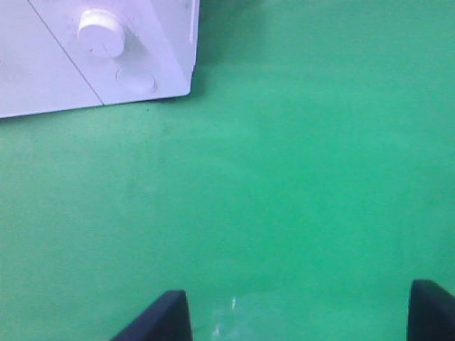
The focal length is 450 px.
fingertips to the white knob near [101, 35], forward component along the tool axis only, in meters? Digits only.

0.293

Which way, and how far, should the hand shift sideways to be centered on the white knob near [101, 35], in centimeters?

left by 14.6

